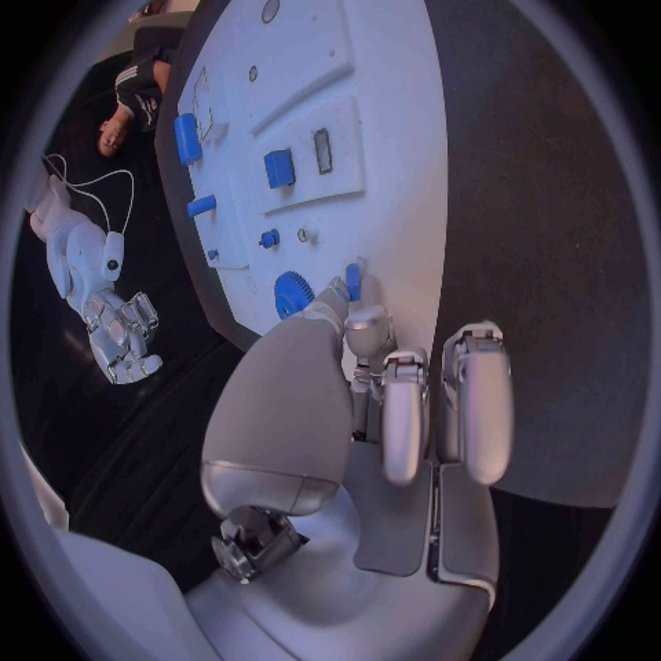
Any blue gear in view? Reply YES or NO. YES
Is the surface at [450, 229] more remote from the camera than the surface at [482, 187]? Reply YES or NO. YES
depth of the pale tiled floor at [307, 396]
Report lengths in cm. I can't spot any pale tiled floor.
